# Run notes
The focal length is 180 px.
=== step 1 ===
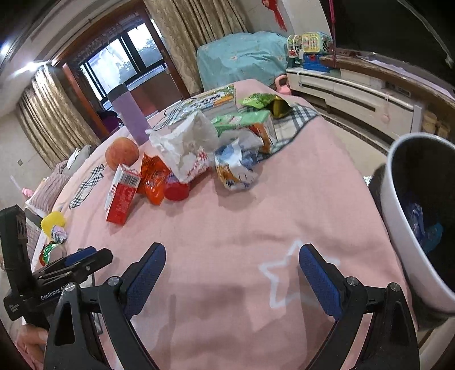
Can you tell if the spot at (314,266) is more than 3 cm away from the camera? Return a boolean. true
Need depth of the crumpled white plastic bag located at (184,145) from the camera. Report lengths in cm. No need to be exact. ~19 cm
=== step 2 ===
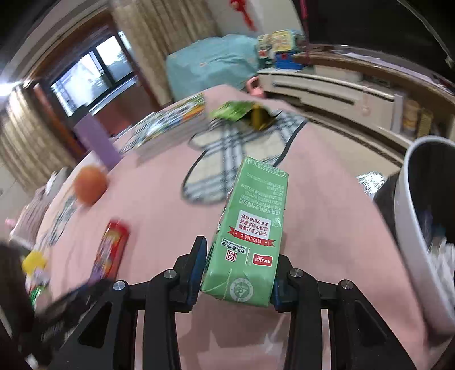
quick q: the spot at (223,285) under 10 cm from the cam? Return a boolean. true
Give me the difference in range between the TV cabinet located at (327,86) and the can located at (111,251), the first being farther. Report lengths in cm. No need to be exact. ~63 cm
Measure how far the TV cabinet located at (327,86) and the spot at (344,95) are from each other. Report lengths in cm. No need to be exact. ~13 cm
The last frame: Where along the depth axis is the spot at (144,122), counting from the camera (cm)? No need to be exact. ~53 cm
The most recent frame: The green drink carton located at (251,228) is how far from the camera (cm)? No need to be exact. ~9 cm
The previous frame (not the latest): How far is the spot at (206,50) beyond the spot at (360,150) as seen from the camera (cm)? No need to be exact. ~73 cm
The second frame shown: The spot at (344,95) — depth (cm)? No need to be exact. ~72 cm
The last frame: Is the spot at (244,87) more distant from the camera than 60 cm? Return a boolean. true
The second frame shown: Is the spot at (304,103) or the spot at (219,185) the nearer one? the spot at (219,185)
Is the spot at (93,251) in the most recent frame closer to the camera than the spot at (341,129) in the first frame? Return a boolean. true
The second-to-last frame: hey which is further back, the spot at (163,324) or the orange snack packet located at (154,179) the orange snack packet located at (154,179)
